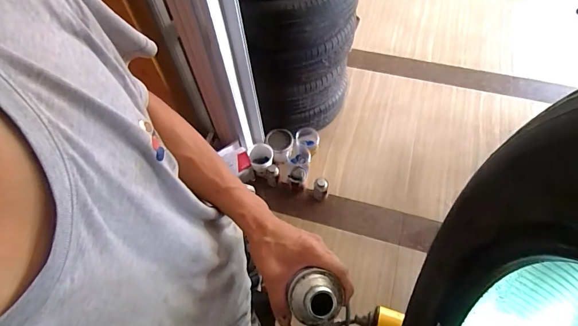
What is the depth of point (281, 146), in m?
1.587
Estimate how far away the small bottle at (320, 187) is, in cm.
156.7
